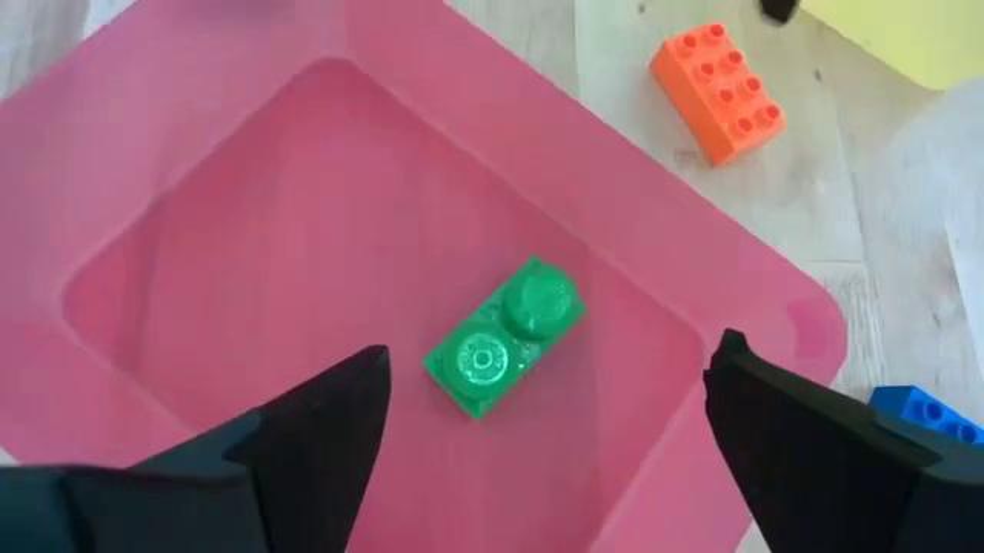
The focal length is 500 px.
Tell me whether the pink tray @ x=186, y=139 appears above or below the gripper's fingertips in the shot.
In the shot, the pink tray @ x=186, y=139 is above the gripper's fingertips.
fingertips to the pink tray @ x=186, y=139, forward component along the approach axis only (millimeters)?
The approach depth from the fingertips to the pink tray @ x=186, y=139 is about 118 mm.
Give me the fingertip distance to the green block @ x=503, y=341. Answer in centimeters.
The distance separating the green block @ x=503, y=341 from the fingertips is 6.8 cm.
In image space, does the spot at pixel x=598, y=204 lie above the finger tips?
Yes.
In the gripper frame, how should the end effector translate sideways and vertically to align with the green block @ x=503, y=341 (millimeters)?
To center the green block @ x=503, y=341 on the tool axis, the gripper moves 7 mm to the left and 27 mm down.
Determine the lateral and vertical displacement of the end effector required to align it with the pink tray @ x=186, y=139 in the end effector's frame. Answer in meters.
To center the pink tray @ x=186, y=139 on the tool axis, the gripper moves 0.140 m to the left and 0.038 m up.
